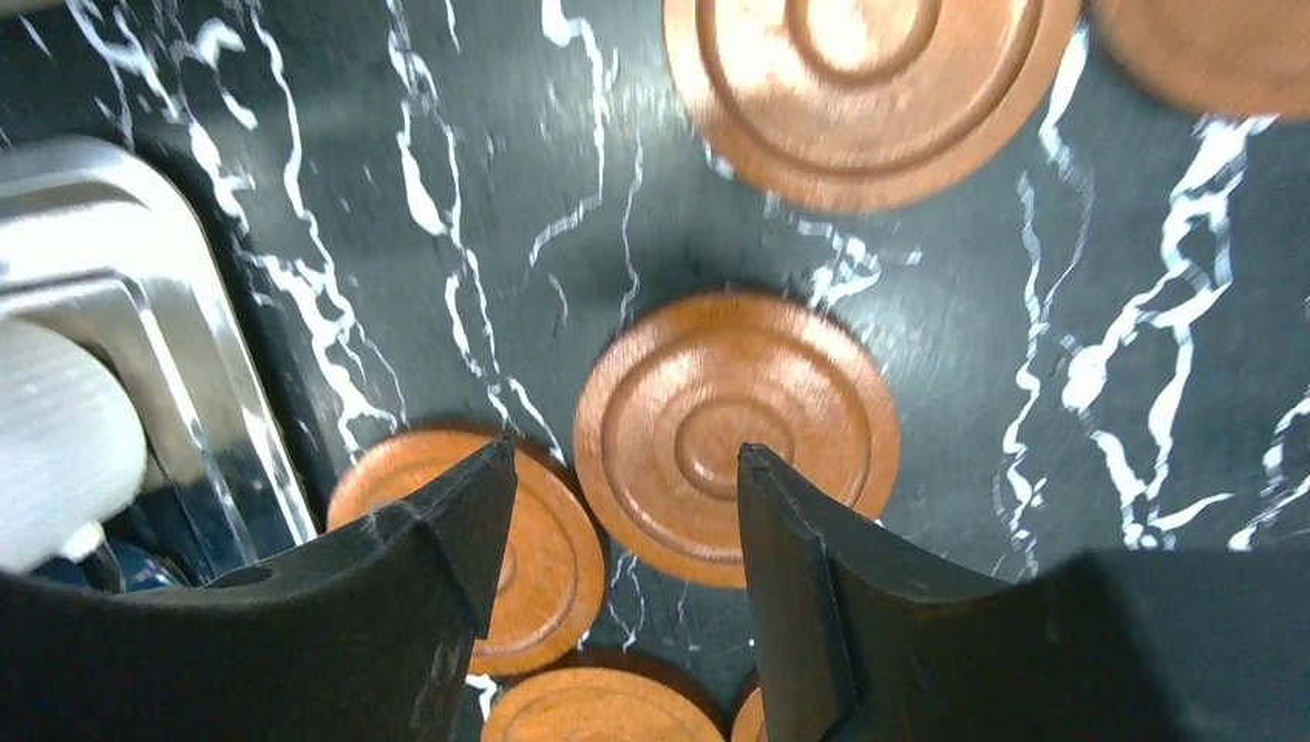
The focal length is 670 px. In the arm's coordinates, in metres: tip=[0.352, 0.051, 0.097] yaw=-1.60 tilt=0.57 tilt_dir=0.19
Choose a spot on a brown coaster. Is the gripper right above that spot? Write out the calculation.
Brown coaster: pixel (734, 370)
Spot straight below the gripper: (660, 361)
Error right in the image ~ 0.024 m
Error up in the image ~ -0.002 m
Image right, in the arm's axes = (cos(yaw), sin(yaw)) = (cos(-1.60), sin(-1.60)) = (-0.029, -1.000)
Image up, in the arm's axes = (-sin(yaw), cos(yaw)) = (1.000, -0.029)
Move = error right * image right + error up * image up = 0.024 * (-0.029, -1.000) + (-0.002) * (1.000, -0.029) = (-0.003, -0.024) m
Target = tip + move = (0.352, 0.051) + (-0.003, -0.024) = (0.349, 0.027) m
Distance to move = sqrt((-0.003)**2 + (-0.024)**2) = 0.024 m
Lined up (within 0.02 m)? 0.024 >= 0.02, so no
